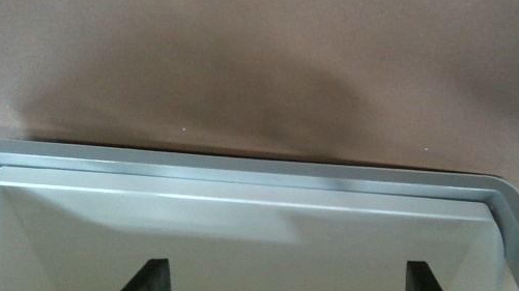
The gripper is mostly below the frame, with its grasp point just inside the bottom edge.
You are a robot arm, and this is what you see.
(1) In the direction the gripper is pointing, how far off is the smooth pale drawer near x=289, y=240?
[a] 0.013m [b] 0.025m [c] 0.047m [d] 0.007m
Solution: c
